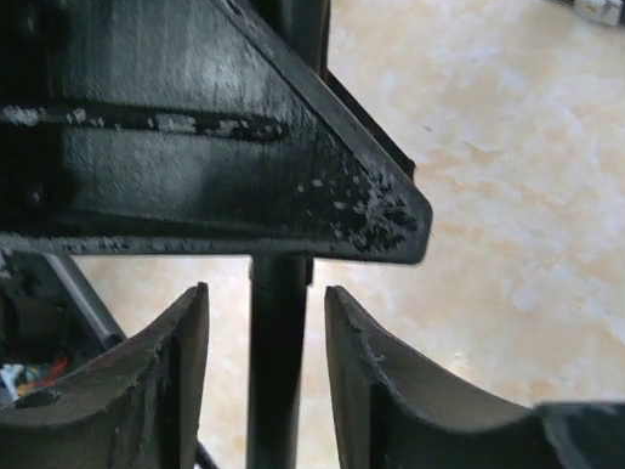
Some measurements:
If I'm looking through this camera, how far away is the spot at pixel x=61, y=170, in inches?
3.8 inches.
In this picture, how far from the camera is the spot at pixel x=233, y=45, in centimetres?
8.8 centimetres.
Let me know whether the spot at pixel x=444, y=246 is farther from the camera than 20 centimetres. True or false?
True.
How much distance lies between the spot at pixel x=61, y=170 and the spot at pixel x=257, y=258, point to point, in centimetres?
4.2 centimetres.
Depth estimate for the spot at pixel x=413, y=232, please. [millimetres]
98 millimetres.
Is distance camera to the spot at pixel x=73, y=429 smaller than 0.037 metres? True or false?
False.
